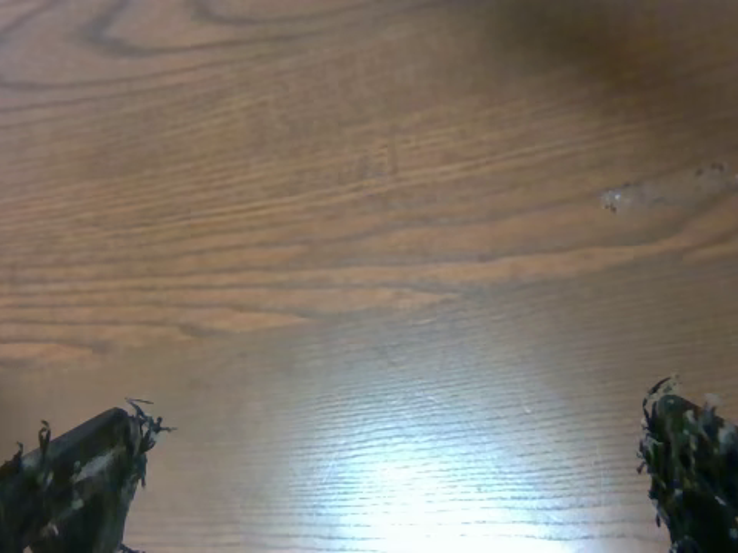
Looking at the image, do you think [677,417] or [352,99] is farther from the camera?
[352,99]

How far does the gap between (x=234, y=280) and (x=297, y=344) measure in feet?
0.220

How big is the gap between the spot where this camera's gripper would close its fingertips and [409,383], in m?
0.249

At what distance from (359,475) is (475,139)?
0.243 meters

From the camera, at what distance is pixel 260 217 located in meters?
0.363

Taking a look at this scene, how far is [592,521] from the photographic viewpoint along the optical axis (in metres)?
0.313

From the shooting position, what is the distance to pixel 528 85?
12.59 inches

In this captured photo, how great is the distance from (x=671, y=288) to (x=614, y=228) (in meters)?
0.050

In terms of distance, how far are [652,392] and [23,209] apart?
48.6 cm

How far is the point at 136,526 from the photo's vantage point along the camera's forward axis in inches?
15.33

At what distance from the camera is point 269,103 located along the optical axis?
0.361 m

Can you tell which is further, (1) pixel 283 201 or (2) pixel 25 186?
(2) pixel 25 186

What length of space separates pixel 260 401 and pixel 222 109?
216 millimetres

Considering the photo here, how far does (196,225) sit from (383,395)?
0.186 m

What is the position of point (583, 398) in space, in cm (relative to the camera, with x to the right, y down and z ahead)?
(13.7, 7.8, 31.4)

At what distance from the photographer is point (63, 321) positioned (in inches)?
15.83

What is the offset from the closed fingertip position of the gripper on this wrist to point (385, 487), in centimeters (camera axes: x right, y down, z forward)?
(0.9, 11.1, 24.9)

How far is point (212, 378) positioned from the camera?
373 millimetres

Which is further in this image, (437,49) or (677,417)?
(437,49)

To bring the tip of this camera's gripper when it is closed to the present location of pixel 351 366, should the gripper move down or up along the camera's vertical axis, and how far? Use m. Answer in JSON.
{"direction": "down", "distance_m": 0.028}

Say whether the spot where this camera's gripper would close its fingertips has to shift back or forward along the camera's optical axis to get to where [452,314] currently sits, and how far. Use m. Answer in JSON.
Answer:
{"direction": "forward", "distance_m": 0.237}

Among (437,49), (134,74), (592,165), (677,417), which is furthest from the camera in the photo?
(134,74)

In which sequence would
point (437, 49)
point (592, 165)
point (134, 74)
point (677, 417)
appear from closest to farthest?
point (677, 417)
point (592, 165)
point (437, 49)
point (134, 74)

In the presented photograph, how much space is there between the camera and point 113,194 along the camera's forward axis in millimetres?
391

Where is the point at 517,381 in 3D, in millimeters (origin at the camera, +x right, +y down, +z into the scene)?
(97, 69, 323)

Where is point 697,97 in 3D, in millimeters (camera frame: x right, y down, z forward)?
(201, -110, 297)

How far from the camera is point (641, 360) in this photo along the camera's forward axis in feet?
1.003
